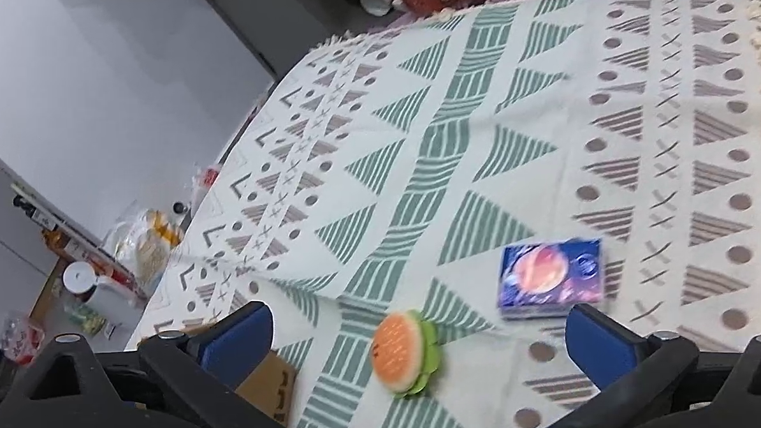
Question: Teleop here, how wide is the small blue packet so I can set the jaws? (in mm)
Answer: 71mm

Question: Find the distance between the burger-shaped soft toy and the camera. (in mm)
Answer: 316mm

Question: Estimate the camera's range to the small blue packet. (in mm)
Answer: 307mm

